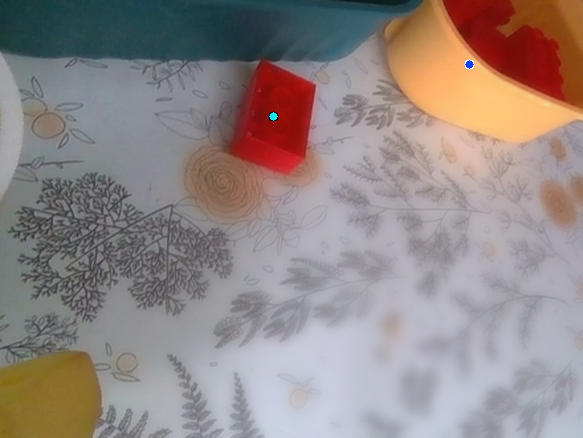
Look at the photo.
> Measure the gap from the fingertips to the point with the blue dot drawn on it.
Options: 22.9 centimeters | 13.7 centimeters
22.9 centimeters
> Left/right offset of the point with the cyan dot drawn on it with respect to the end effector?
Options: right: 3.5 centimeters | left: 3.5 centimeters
left: 3.5 centimeters
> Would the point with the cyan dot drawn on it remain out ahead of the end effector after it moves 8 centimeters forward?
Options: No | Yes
Yes
